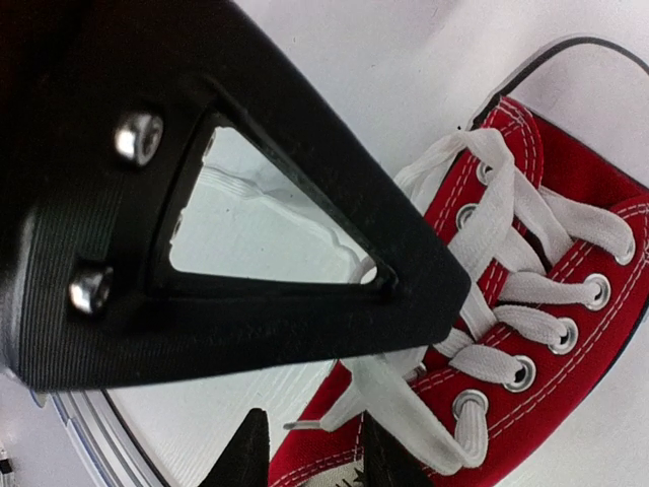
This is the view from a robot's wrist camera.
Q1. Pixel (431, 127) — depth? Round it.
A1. Roughly 0.14 m

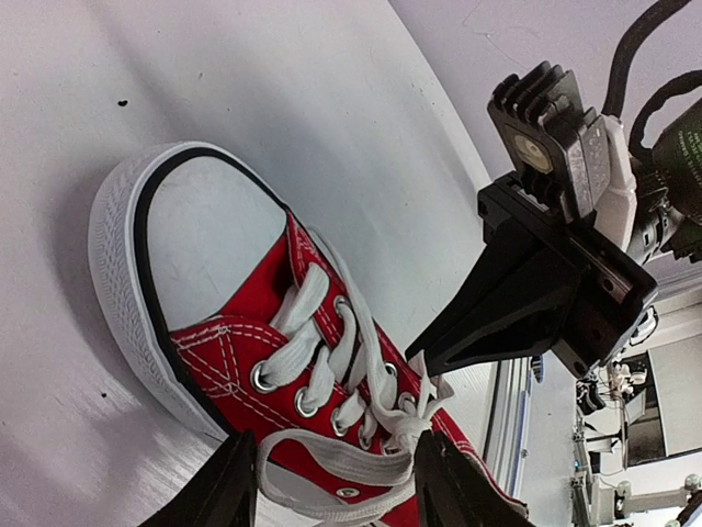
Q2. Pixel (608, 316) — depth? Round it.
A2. Roughly 0.14 m

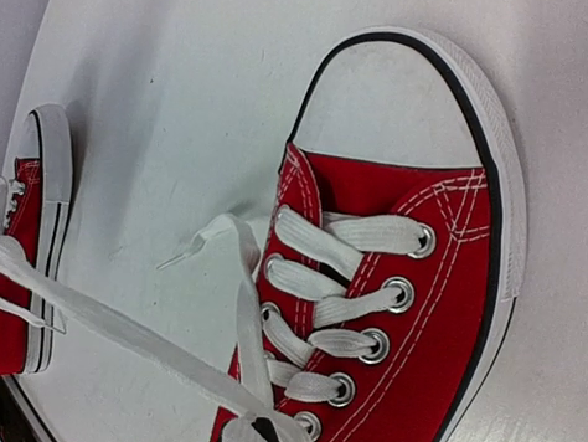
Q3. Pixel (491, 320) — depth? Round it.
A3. Roughly 0.11 m

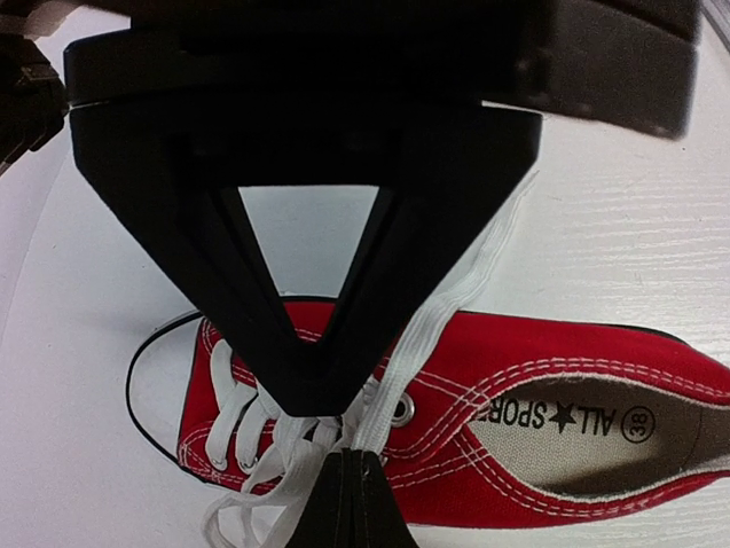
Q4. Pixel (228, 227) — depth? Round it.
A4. Roughly 0.06 m

